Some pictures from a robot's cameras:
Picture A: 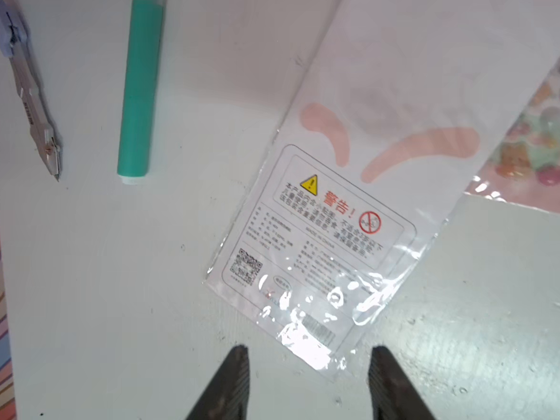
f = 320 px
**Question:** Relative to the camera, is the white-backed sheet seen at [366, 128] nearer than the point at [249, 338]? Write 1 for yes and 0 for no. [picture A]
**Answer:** 1

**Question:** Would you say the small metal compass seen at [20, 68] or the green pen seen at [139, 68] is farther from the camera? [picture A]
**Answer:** The small metal compass

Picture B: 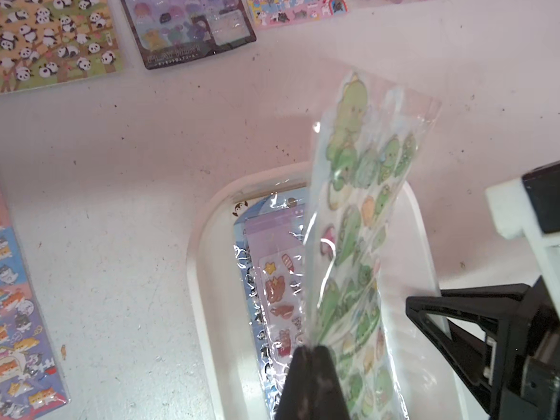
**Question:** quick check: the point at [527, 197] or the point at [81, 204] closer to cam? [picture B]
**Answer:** The point at [527, 197]

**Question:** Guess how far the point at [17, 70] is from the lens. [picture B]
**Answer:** Approximately 9.4 inches

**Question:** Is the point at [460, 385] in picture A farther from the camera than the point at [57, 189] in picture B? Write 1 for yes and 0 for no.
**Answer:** 0

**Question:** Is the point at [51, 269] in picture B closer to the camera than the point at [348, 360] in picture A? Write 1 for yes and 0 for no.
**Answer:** 0

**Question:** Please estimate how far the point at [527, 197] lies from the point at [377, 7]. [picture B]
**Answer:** Approximately 9.2 inches

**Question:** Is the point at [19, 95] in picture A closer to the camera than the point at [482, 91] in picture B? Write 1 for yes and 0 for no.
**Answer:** 1

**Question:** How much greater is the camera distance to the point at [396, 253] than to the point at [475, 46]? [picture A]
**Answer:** Approximately 1.4 inches

